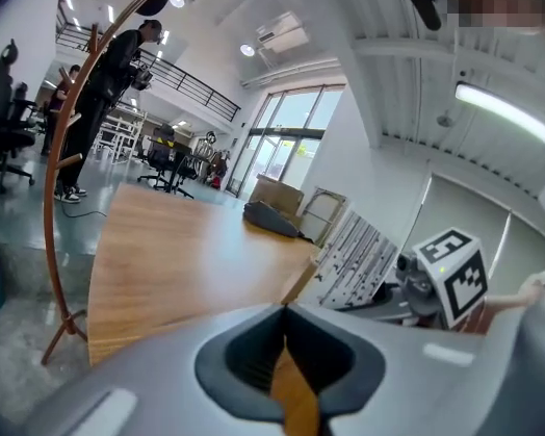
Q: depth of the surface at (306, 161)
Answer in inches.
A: 153.4 inches
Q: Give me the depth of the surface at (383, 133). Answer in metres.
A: 2.469 metres
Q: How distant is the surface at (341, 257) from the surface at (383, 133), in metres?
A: 3.535 metres
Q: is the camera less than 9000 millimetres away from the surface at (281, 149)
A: Yes
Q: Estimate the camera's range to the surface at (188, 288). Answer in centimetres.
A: 23.2 centimetres
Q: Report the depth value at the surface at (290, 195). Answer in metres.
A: 2.840 metres
